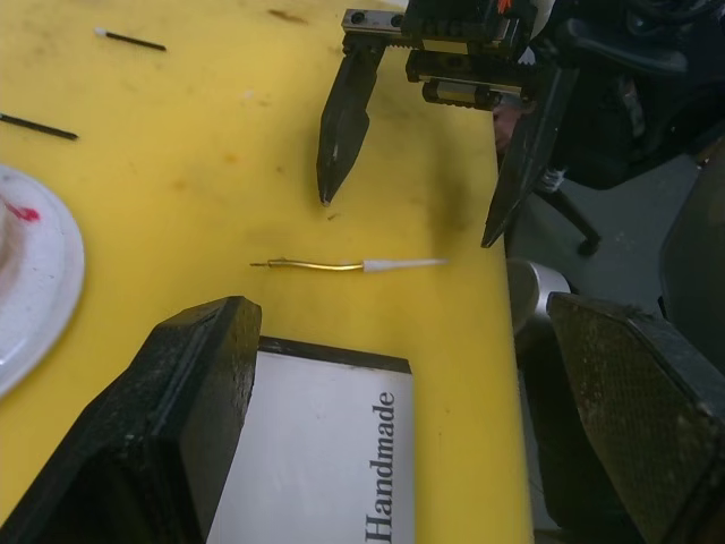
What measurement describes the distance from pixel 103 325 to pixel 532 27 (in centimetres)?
20.5

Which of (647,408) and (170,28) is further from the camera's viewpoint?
(170,28)

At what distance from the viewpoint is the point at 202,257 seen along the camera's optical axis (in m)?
0.190

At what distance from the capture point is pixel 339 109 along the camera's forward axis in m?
0.202

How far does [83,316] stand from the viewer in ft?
0.538

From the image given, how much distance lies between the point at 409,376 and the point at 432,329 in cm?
2.9

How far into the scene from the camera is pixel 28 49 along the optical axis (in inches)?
9.76

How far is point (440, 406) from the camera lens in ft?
0.570

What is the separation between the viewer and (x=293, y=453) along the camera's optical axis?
146mm

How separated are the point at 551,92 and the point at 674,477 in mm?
152

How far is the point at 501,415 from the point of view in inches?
6.98

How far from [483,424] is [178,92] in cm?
23.1

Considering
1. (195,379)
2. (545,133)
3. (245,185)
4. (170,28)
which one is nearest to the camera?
(195,379)

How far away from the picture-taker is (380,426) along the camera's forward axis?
15.8 centimetres

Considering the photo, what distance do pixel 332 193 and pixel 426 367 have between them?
0.287 ft

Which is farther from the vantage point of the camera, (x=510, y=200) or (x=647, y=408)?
(x=510, y=200)

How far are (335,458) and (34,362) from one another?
4.04 inches

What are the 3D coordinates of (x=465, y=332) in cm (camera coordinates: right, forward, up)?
(4.5, 19.5, -2.9)

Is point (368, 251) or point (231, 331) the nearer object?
point (231, 331)

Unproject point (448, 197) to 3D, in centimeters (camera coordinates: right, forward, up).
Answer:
(4.6, 24.3, 3.7)

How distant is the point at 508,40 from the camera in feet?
0.562

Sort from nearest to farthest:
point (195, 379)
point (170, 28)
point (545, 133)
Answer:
point (195, 379) < point (545, 133) < point (170, 28)

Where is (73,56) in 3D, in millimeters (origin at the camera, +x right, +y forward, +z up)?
(-163, 251, 118)
